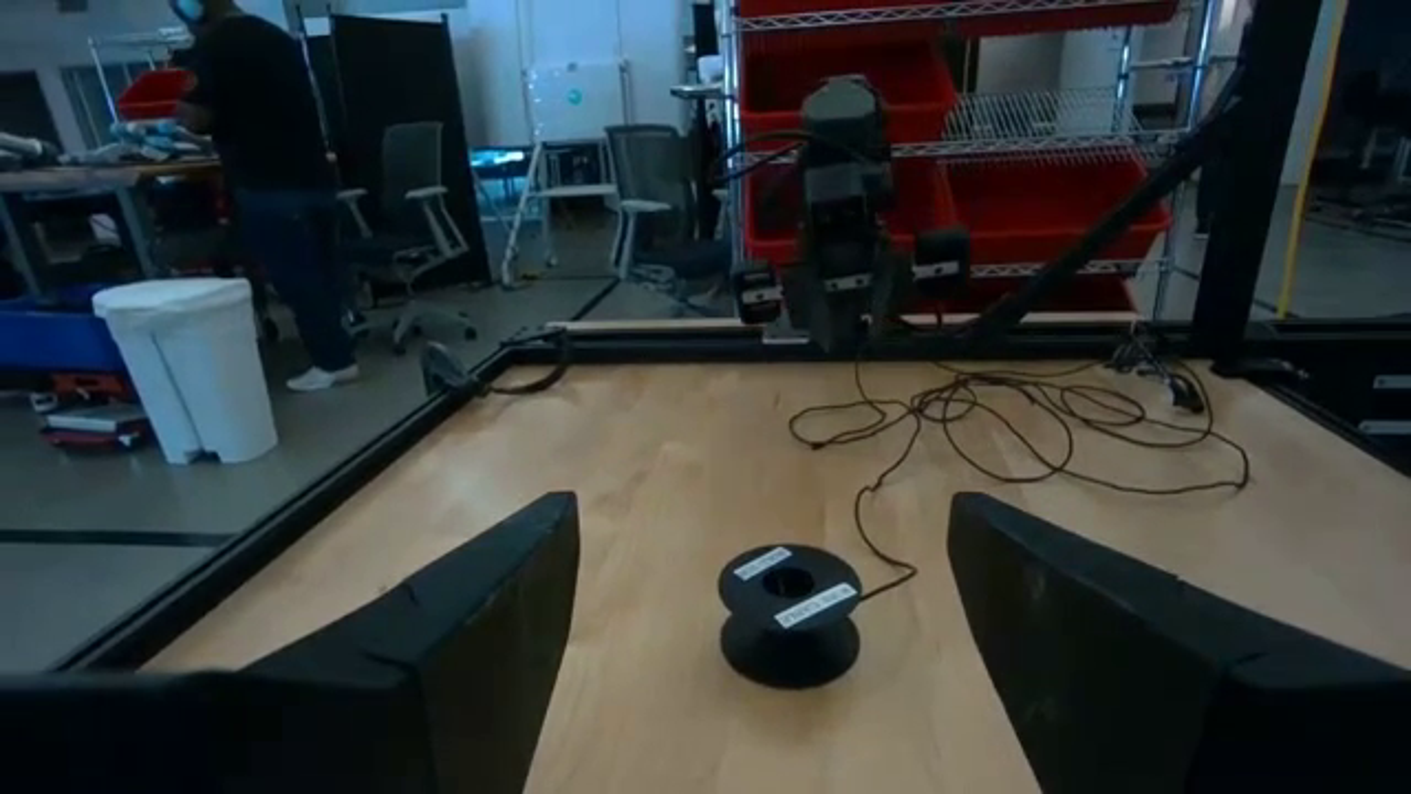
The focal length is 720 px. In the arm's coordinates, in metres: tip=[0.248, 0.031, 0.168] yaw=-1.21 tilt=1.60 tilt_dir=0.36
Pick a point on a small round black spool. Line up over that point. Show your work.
Small round black spool: at (796, 658)
Going straight down, the gripper lands: below the picture
Offset right in the picture ≈ 0.021 m
Offset up in the picture ≈ 0.180 m
Picture right, in the arm's axes = (cos(yaw), sin(yaw)) = (cos(-1.21), sin(-1.21)) = (0.353, -0.936)
Picture up, in the arm's axes = (-sin(yaw), cos(yaw)) = (0.936, 0.353)
Move = offset right × picture right + offset up × picture up = 0.021 × (0.353, -0.936) + 0.180 × (0.936, 0.353) = (0.176, 0.044) m
Goal = tip + move = (0.248, 0.031) + (0.176, 0.044) = (0.424, 0.075) m
Distance to move = √(0.176² + 0.044²) = 0.181 m
Lined up to begin with (within 0.02 m)? 0.181 ≥ 0.02, so no
